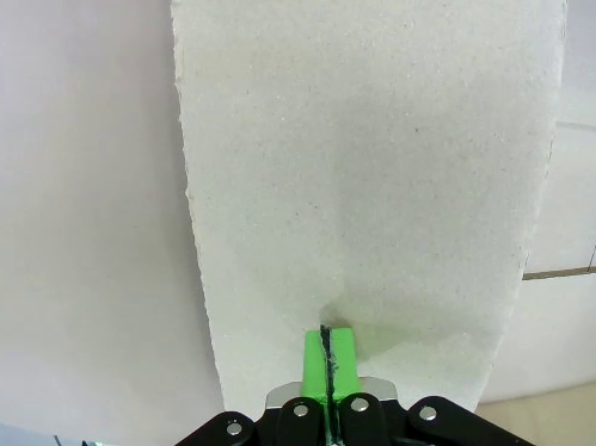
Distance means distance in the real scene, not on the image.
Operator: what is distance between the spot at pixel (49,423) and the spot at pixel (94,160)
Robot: 0.273 m
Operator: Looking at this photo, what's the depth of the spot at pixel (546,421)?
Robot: 0.272 m
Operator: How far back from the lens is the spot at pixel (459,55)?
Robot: 0.095 m
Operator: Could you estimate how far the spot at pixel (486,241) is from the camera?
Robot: 0.119 m
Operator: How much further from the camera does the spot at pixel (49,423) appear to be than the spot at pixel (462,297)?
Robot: 0.194 m
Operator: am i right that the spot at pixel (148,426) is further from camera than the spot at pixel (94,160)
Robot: yes
